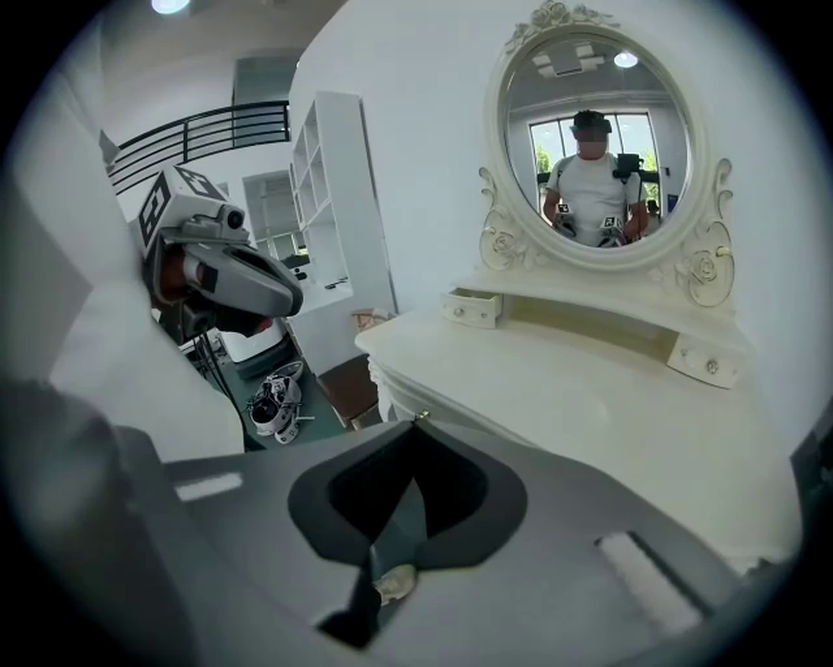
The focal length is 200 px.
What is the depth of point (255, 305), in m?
0.125
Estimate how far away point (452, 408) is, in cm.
31.6
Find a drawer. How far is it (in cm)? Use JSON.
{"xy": [464, 306], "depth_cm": 52.8}
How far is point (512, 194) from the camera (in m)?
0.457
